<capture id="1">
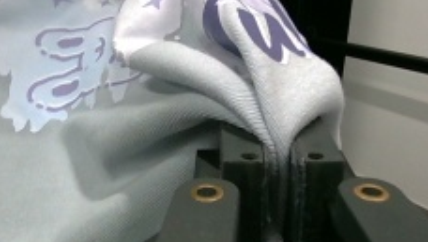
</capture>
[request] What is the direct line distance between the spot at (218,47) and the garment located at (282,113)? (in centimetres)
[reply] 3.1 cm
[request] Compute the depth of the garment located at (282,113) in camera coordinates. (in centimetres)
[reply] 9.3 cm
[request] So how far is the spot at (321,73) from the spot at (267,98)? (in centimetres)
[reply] 2.1 cm
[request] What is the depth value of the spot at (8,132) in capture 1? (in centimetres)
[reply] 13.6 cm
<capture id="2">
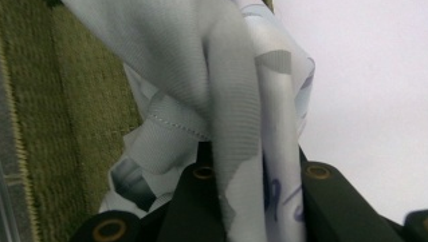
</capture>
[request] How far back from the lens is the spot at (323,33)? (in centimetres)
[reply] 38.7 cm
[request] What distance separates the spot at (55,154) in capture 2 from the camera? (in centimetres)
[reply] 32.3 cm
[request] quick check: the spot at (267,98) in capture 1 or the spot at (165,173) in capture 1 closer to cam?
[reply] the spot at (267,98) in capture 1
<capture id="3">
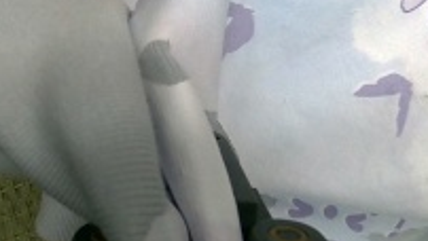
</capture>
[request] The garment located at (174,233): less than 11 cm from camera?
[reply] yes
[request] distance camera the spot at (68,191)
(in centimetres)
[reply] 7.2 cm
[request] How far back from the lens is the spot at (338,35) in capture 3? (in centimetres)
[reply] 16.8 cm
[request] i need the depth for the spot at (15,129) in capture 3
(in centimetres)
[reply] 6.9 cm
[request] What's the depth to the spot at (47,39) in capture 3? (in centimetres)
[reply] 7.1 cm
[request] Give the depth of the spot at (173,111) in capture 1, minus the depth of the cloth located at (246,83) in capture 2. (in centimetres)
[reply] 3.9 cm
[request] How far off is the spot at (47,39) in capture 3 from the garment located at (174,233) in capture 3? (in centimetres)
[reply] 3.6 cm
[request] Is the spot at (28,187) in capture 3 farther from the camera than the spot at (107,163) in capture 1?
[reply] yes
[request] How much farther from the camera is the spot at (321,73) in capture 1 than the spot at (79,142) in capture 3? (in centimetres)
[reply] 4.0 cm
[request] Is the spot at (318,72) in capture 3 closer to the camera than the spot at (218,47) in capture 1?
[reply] no
